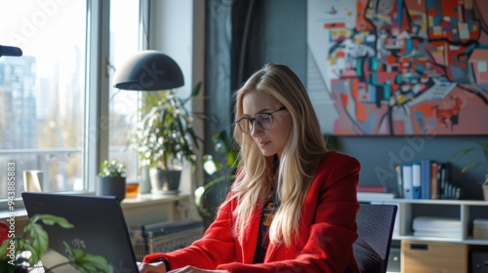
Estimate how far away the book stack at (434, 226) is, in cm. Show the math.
Edges: (412, 225), (461, 228)
Real size: about 31.5 cm
Size in pixels = sqrt((461 - 412)^2 + (228 - 225)^2) = 49 px
Focal length: about 680 px
Distance from the camera = focal length * real size / size in pixels = 680 * 31.5 / 49 = 437.1 cm
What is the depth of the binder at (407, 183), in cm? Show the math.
Edges: (406, 164), (407, 198)
Real size: about 22.9 cm
Size in pixels = sqrt((407 - 406)^2 + (198 - 164)^2) = 34 px
Distance from the camera = focal length * real size / size in pixels = 680 * 22.9 / 34 = 458.0 cm
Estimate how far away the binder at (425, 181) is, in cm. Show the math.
Edges: (426, 160), (425, 199)
Real size: about 25.5 cm
Size in pixels = sqrt((426 - 425)^2 + (199 - 160)^2) = 39 px
Distance from the camera = focal length * real size / size in pixels = 680 * 25.5 / 39 = 444.6 cm
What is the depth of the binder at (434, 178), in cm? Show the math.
Edges: (434, 161), (434, 199)
Real size: about 24.9 cm
Size in pixels = 199 - 161 = 38 px
Distance from the camera = focal length * real size / size in pixels = 680 * 24.9 / 38 = 445.6 cm
